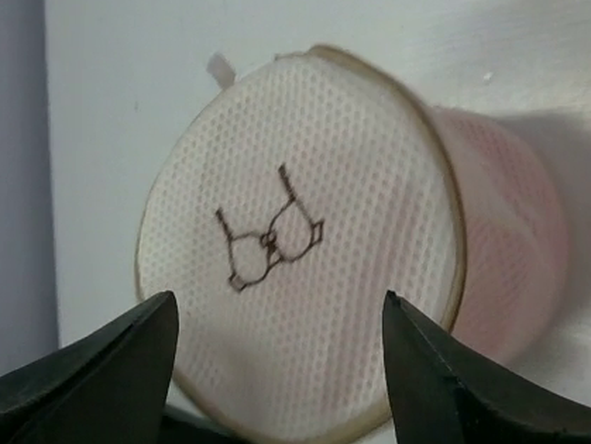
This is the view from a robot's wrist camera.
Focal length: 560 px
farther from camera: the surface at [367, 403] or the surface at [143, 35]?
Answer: The surface at [143, 35].
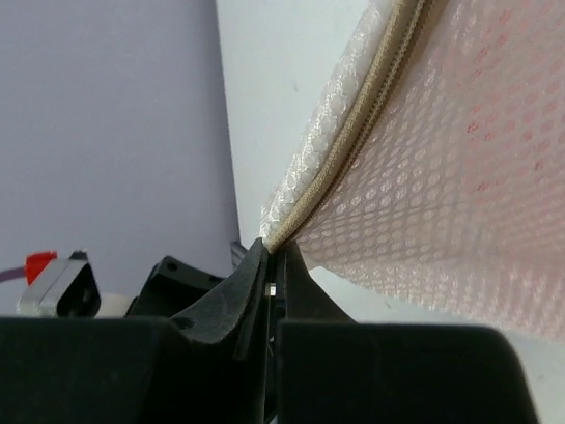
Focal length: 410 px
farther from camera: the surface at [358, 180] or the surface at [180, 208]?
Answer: The surface at [180, 208].
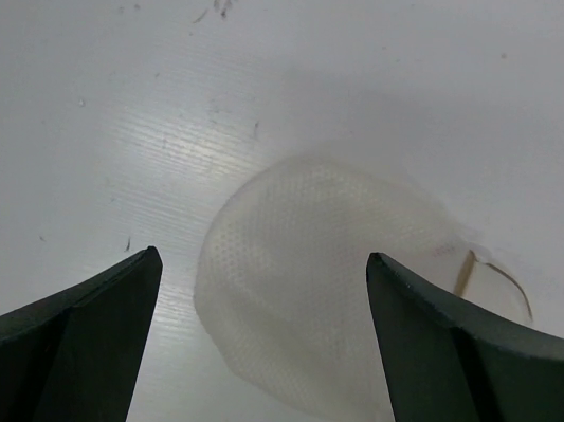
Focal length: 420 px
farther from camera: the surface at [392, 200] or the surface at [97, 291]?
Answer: The surface at [392, 200].
